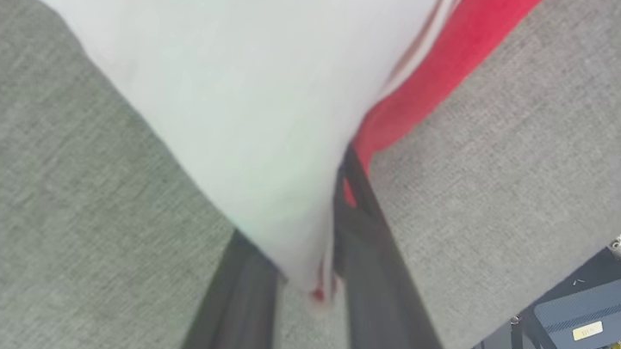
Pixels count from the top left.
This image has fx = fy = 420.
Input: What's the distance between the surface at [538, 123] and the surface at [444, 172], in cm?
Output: 3.2 centimeters
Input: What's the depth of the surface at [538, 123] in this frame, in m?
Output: 0.123 meters
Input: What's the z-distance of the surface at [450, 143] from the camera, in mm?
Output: 123 millimeters
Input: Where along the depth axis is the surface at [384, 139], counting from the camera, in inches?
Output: 4.7 inches
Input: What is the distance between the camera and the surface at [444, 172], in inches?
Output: 5.0 inches
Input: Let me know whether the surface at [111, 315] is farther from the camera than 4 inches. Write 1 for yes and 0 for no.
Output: 1
